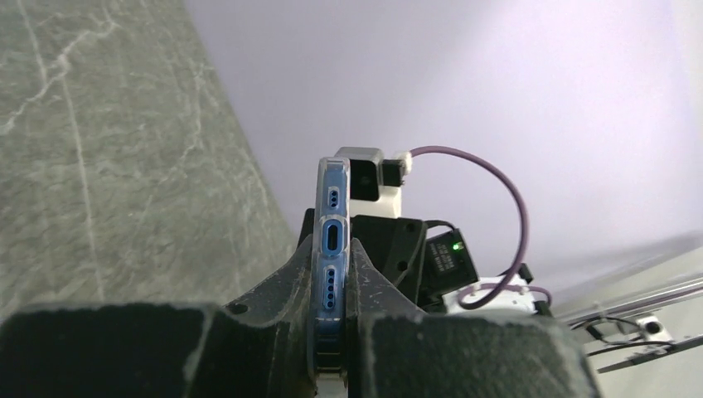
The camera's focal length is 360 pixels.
What's the camera depth reading for the spot at pixel column 29, row 298? I need it in m. No need to be exact.
~0.27 m
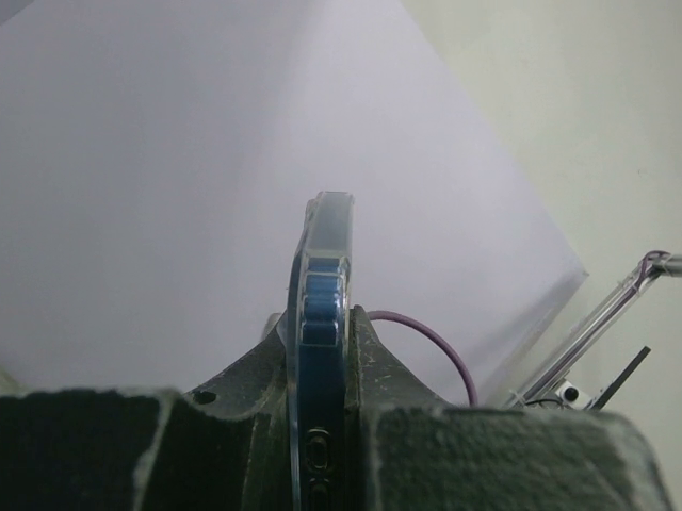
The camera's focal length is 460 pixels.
What's the camera depth reading for the spot at pixel column 475, row 246? I need it in m. No need to be exact.
~0.87 m
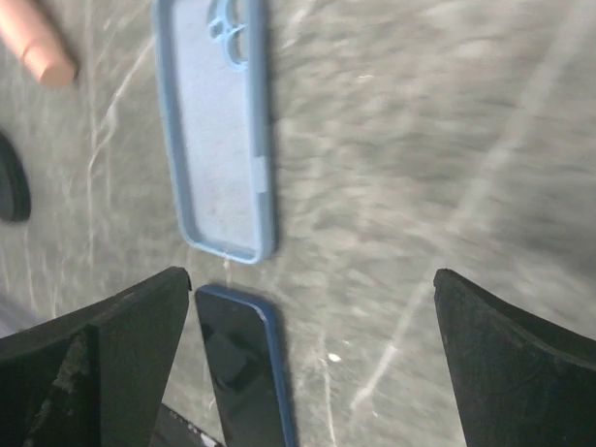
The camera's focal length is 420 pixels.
What's the camera depth reading for the spot at pixel column 59, row 409? I need it in m. No need to be exact.
~0.08 m
